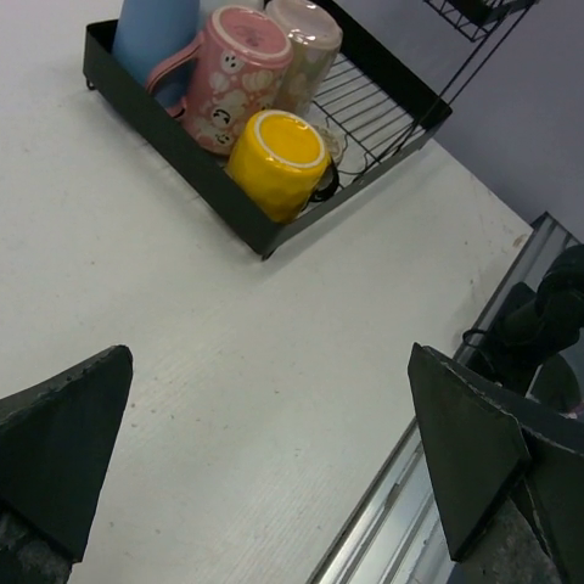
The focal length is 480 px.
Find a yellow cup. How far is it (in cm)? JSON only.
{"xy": [279, 161], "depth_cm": 41.1}
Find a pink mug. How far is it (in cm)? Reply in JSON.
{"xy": [243, 54], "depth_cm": 41.4}
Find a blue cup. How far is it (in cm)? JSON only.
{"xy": [155, 29], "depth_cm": 43.0}
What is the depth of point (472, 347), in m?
0.53
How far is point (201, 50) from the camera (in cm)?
43.1
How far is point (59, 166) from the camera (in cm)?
45.3
